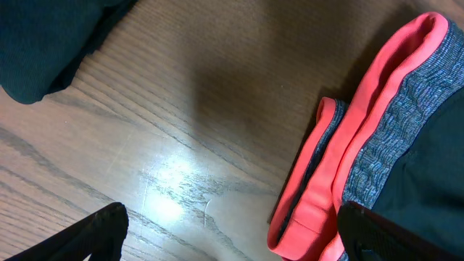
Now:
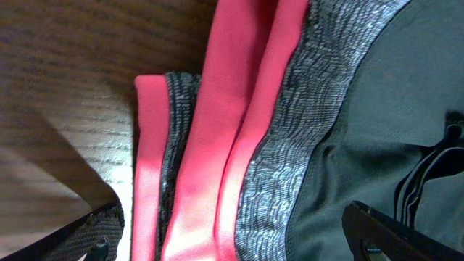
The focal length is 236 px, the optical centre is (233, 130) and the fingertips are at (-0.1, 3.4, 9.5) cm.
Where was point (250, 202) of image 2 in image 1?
[355, 176]
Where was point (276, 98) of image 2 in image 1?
[381, 116]
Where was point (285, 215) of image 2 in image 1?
[372, 200]
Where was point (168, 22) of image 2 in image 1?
[342, 75]
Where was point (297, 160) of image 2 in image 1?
[385, 162]
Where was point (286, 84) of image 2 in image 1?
[386, 111]
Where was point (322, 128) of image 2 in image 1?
[403, 145]
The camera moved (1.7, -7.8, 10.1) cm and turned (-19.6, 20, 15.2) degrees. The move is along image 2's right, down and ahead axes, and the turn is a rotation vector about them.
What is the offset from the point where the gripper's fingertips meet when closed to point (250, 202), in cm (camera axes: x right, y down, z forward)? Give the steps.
In image 1: (355, 176)
Lens distortion: small
With the camera's turn undone = (355, 176) rotated by (19.6, -20, -15.2) degrees = (261, 74)
Parallax in y = 74 − 202 = -128 px
Pixels from centre = 74 − 130 = -56 px
Depth = (focal length × move down − pixels from centre × move ahead) ÷ parallax = (236 × (-7.8) − (-56) × 10.1) ÷ (-128) = (-1840.8 − (-565.6)) ÷ (-128) = -1275.2 ÷ (-128) = 10.0 cm
Right of the camera = (x − centre x) × depth ÷ focal length = (250 − 233) × 10.0 ÷ 236 = 0.7 cm
Down from the camera = (y − centre y) × depth ÷ focal length = (202 − 130) × 10.0 ÷ 236 = 3.1 cm
Offset = (right, down, depth) − fingertips = (0.7, 3.1, 10.0) − (-0.1, 3.4, 9.5) = (0.8, -0.3, 0.5) cm
Between the fingers? maybe
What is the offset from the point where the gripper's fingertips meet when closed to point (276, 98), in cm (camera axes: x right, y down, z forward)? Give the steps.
In image 1: (381, 116)
Lens distortion: small
With the camera's turn undone = (381, 116) rotated by (19.6, -20, -15.2) degrees = (274, 10)
Parallax in y = 10 − 98 = -88 px
Pixels from centre = 10 − 130 = -120 px
Depth = (focal length × move down − pixels from centre × move ahead) ÷ parallax = (236 × (-7.8) − (-120) × 10.1) ÷ (-88) = (-1840.8 − (-1212)) ÷ (-88) = -628.8 ÷ (-88) = 7.1 cm
Right of the camera = (x − centre x) × depth ÷ focal length = (276 − 233) × 7.1 ÷ 236 = 1.3 cm
Down from the camera = (y − centre y) × depth ÷ focal length = (98 − 130) × 7.1 ÷ 236 = -1.0 cm
Offset = (right, down, depth) − fingertips = (1.3, -1.0, 7.1) − (-0.1, 3.4, 9.5) = (1.4, -4.4, -2.4) cm
Between the fingers? no
